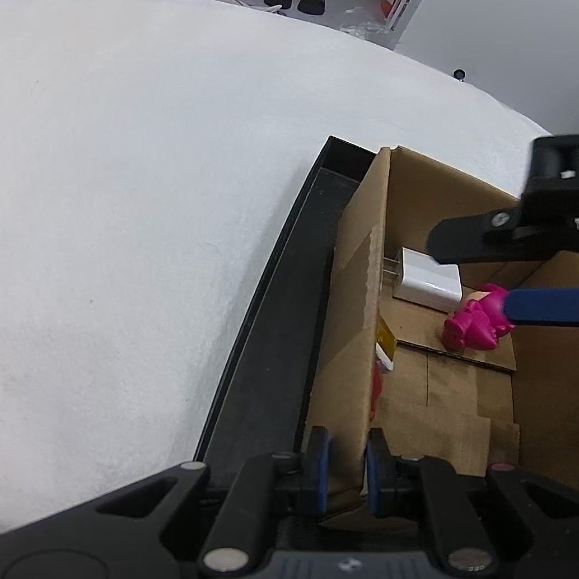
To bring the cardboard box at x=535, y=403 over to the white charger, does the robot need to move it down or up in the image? up
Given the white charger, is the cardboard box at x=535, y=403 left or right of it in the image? right
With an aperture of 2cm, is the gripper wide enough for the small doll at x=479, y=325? No
